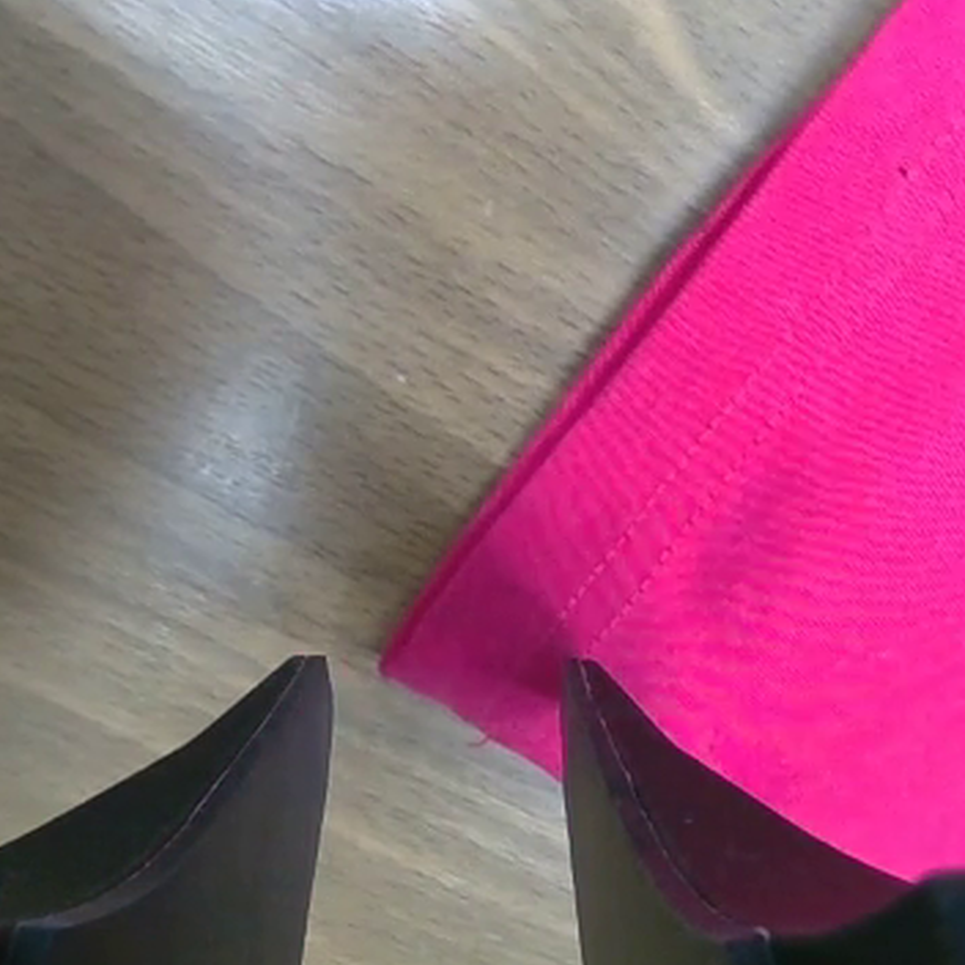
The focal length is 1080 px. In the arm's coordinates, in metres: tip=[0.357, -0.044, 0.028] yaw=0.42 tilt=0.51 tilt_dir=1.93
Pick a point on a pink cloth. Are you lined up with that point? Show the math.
Pink cloth: at (947, 500)
Going straight down, the gripper lands at: (441, 649)
Error right in the image ≈ 0.073 m
Error up in the image ≈ 0.023 m
Image right, in the arm's axes = (cos(yaw), sin(yaw)) = (cos(0.42), sin(0.42)) = (0.913, 0.408)
Image up, in the arm's axes = (-sin(yaw), cos(yaw)) = (-0.408, 0.913)
Move = error right * image right + error up * image up = 0.073 * (0.913, 0.408) + 0.023 * (-0.408, 0.913) = (0.057, 0.051) m
Goal = tip + move = (0.357, -0.044) + (0.057, 0.051) = (0.414, 0.007) m
Length of the move = sqrt(0.057^2 + 0.051^2) = 0.076 m
Lined up (within 0.02 m)? 0.076 >= 0.02, so no
